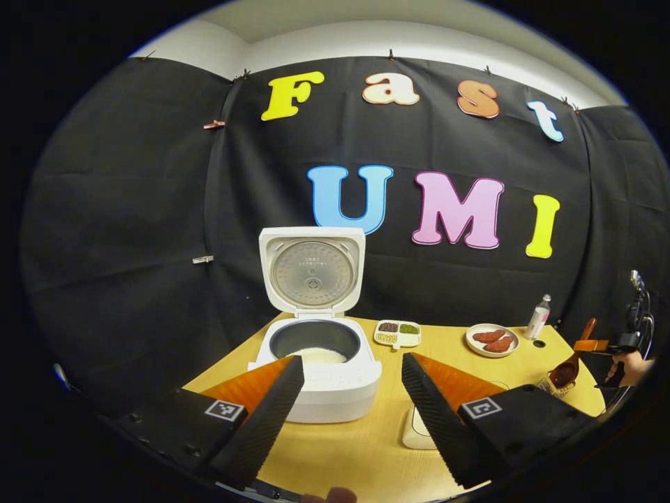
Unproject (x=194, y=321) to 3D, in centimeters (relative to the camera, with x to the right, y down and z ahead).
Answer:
(-66.6, 36.2, 85.0)

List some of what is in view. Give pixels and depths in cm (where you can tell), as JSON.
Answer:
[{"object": "wire chopstick holder", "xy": [546, 385]}, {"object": "white rice cooker", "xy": [326, 381], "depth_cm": 28.8}, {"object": "wooden spoon", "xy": [570, 362]}]

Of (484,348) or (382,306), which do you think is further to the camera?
(382,306)

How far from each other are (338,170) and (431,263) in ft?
1.722

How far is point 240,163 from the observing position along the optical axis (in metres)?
0.858

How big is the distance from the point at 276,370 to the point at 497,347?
2.392 ft

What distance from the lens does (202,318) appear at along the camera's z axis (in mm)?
895

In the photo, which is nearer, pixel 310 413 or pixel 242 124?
pixel 310 413

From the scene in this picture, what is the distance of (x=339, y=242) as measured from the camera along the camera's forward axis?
47.9cm

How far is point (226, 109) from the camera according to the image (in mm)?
804

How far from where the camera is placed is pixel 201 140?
78.4 cm

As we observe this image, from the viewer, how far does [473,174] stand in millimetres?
653

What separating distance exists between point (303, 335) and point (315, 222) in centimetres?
49.2

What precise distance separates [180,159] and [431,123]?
3.379ft

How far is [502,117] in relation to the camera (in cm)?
53.4

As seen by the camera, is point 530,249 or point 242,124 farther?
point 242,124

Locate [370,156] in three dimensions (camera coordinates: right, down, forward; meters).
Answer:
(0.126, -0.402, 0.751)

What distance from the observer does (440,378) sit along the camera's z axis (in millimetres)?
95
